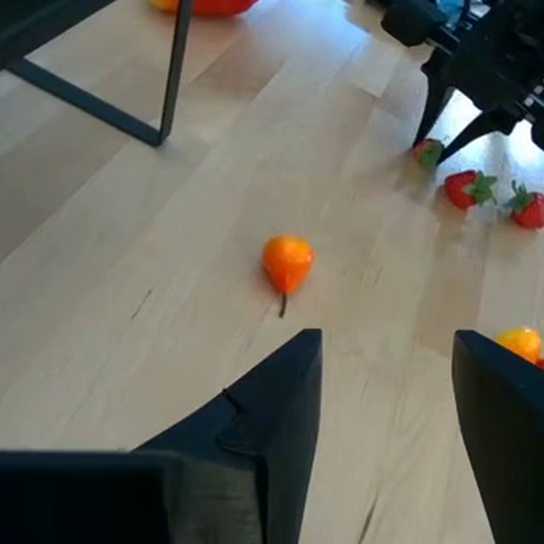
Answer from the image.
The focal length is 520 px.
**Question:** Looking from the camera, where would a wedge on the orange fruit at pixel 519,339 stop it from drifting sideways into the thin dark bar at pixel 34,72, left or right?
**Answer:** Left.

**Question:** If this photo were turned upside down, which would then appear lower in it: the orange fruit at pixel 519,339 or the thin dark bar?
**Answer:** The thin dark bar.

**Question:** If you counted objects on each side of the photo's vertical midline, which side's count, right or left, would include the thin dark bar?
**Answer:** Left.

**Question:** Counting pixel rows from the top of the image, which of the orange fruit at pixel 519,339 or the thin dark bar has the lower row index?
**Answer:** The thin dark bar.

